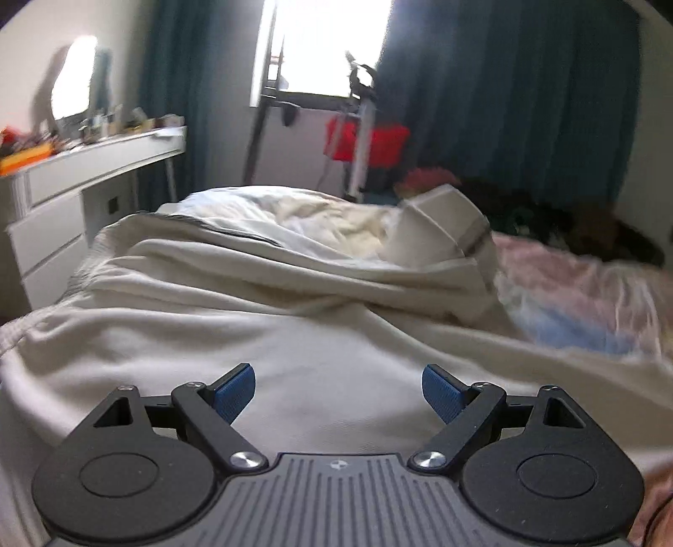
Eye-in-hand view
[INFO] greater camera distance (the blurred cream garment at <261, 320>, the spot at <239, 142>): The spot at <239, 142>.
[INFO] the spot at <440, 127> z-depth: 147.4cm.
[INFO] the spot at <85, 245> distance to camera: 93.6cm.
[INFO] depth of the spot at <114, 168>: 101.1cm.
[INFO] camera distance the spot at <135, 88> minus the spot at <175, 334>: 115.3cm.
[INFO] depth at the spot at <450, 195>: 45.5cm.
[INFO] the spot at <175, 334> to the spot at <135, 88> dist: 215.1cm.
